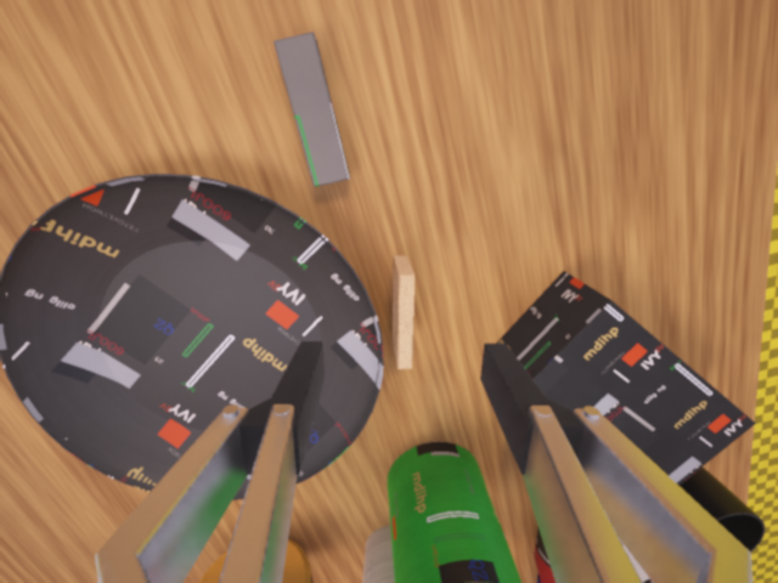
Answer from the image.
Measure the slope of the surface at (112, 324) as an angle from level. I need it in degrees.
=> 0
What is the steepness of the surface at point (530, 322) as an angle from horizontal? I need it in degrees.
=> 90
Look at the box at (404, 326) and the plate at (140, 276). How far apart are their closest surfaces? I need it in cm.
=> 0.7
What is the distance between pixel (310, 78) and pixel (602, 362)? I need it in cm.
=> 21.6
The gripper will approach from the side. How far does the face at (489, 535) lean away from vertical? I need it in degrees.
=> 0
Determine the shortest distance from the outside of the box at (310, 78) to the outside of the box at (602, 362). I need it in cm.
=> 14.5
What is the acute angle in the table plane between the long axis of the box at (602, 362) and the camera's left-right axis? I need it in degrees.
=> 37
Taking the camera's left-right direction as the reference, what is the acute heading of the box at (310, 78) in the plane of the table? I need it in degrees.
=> 78
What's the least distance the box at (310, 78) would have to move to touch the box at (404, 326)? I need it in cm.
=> 5.4
